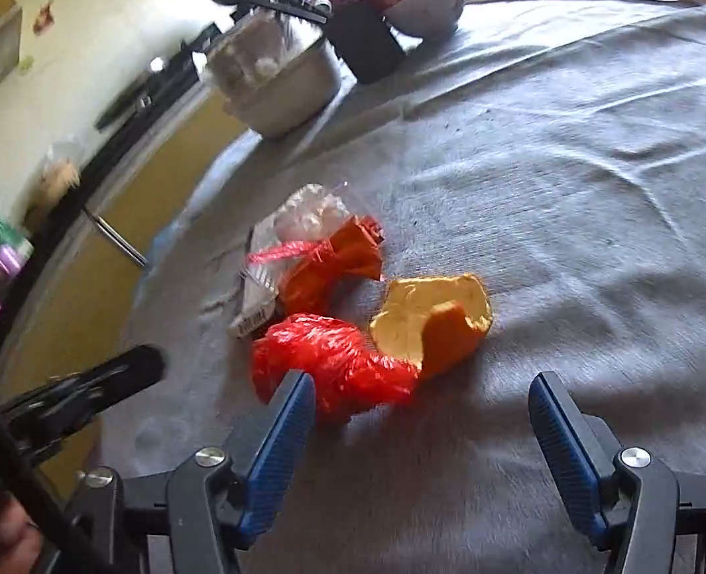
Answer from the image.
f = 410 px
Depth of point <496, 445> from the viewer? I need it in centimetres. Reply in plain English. Point <496, 445> sits about 14 centimeters away.
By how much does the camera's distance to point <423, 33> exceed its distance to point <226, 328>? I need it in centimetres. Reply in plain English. Roughly 14 centimeters farther from the camera.
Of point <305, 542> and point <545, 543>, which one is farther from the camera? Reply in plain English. Point <305, 542>.
